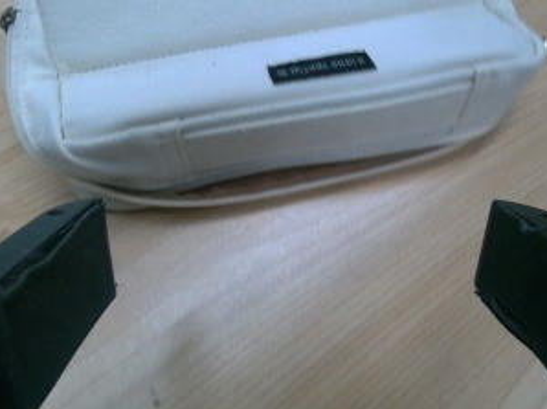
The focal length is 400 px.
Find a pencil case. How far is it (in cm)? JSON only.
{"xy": [267, 94], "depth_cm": 14.3}
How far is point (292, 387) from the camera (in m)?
0.14
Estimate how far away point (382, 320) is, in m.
0.15
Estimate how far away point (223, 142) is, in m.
0.15
